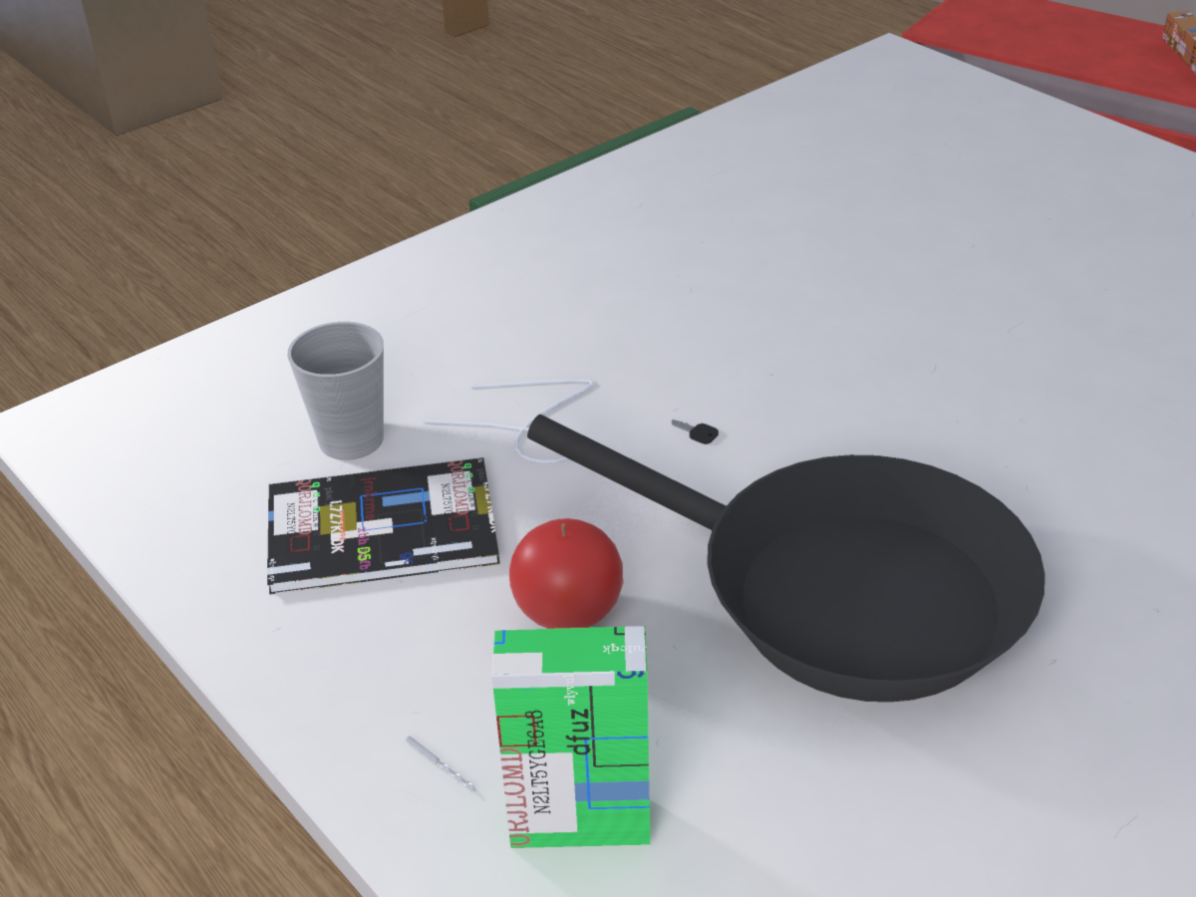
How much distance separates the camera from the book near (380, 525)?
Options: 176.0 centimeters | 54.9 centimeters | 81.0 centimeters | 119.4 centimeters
119.4 centimeters
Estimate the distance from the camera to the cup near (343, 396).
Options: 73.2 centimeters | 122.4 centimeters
122.4 centimeters
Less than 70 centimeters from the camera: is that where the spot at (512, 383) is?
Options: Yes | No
No
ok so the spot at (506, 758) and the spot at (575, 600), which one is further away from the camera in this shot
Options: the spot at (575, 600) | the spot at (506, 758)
the spot at (575, 600)
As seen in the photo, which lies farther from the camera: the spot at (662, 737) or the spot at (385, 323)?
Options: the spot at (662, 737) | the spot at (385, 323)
the spot at (385, 323)
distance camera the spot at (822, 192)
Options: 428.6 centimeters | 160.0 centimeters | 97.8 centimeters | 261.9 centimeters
160.0 centimeters
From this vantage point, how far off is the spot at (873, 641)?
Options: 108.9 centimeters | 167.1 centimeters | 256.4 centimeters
108.9 centimeters
